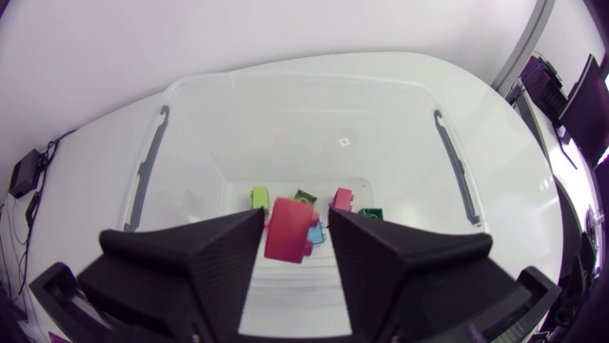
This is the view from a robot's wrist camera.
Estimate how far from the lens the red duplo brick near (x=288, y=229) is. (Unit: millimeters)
96mm
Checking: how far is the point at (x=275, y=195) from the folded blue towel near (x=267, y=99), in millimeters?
not in frame
